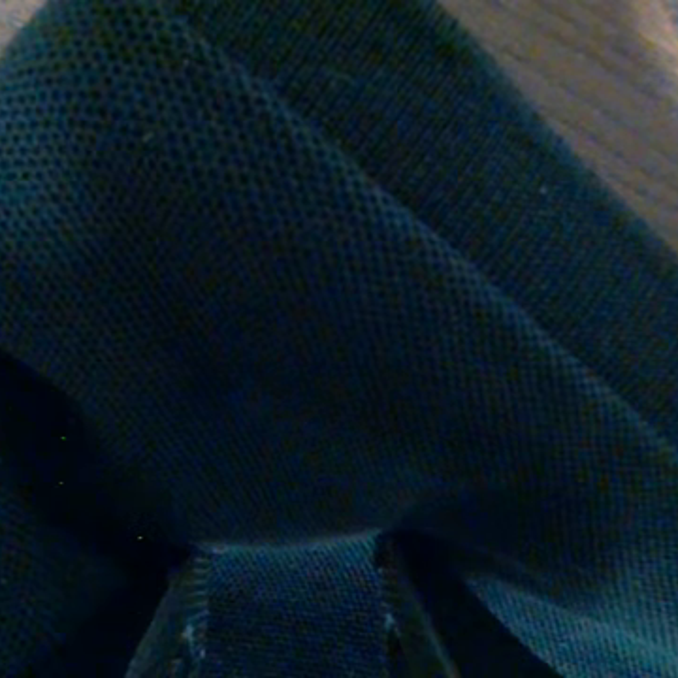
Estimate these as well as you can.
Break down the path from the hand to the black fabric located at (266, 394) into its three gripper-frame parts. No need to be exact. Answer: left: 0.00 meters, then up: 0.03 meters, then forward: 0.00 meters
